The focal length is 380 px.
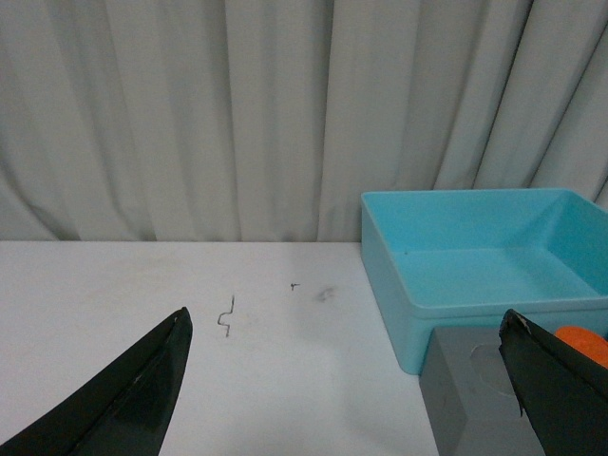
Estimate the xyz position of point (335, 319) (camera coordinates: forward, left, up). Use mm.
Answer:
(461, -39, -105)

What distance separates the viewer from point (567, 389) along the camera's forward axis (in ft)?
0.253

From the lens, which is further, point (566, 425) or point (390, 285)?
point (390, 285)

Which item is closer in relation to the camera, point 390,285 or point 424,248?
point 390,285

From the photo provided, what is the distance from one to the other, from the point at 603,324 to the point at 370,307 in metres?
0.237

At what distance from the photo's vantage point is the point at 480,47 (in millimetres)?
439

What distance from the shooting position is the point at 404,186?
0.555 m

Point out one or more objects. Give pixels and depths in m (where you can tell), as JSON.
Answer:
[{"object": "box", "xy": [475, 248], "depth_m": 0.587}, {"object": "round-recess cube", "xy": [469, 399], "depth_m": 0.278}, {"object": "cylinder", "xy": [581, 343]}]

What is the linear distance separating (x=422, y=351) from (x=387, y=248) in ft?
0.362

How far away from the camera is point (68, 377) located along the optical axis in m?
0.390

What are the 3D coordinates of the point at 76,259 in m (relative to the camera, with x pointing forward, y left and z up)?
(0.564, 0.340, -0.039)

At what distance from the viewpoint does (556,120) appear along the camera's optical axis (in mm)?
502

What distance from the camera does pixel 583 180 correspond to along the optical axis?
1.813 ft

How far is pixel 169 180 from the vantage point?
524 mm

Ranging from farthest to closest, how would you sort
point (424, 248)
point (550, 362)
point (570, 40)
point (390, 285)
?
point (424, 248) > point (570, 40) > point (390, 285) > point (550, 362)

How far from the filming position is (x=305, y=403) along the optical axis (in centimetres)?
36.5

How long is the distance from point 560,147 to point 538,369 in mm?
554

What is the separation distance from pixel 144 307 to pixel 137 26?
12.94 inches
